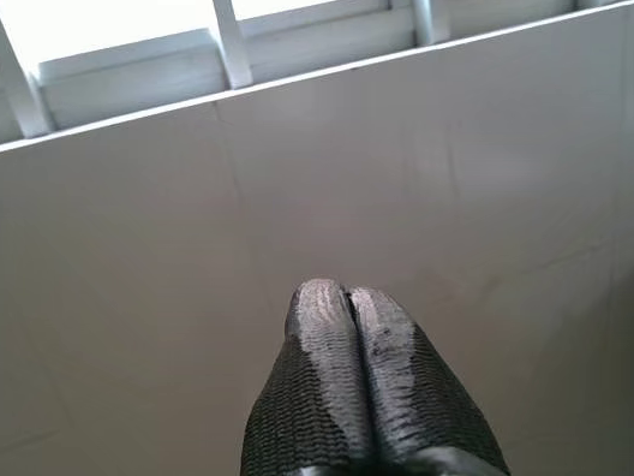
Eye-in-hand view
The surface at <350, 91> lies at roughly 38.0 cm from the camera.
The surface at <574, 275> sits 51.2 cm from the camera.
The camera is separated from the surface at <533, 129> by 43.9 cm.
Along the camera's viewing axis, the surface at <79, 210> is 35.0 cm out.
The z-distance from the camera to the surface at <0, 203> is 33.5 cm.
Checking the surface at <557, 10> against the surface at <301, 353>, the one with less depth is the surface at <301, 353>.
